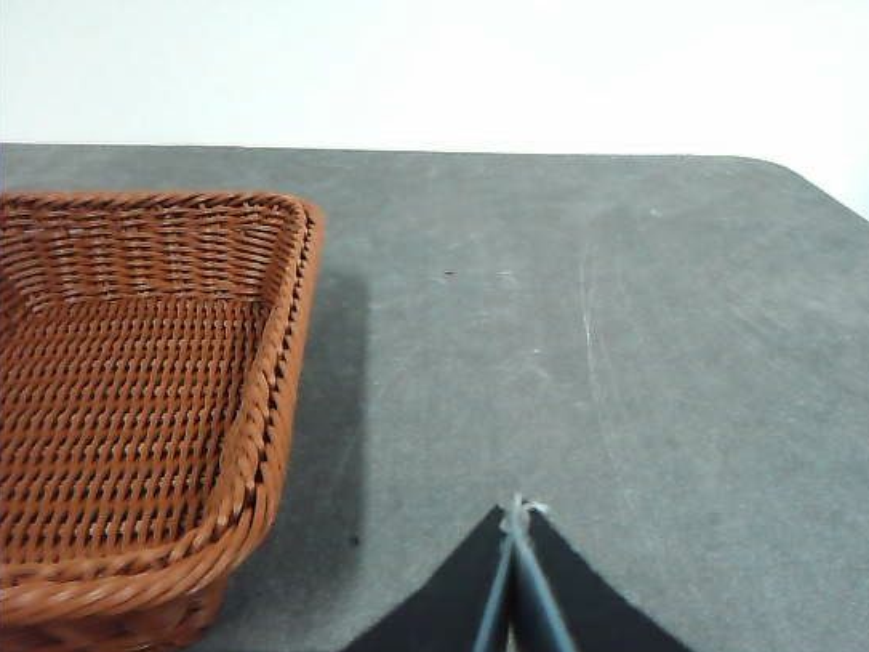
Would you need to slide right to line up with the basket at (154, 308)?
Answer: no
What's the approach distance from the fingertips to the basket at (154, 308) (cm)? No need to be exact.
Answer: about 27 cm
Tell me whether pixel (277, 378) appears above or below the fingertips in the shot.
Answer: above
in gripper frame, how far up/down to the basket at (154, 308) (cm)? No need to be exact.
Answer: down: 3 cm
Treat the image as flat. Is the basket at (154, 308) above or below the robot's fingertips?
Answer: above
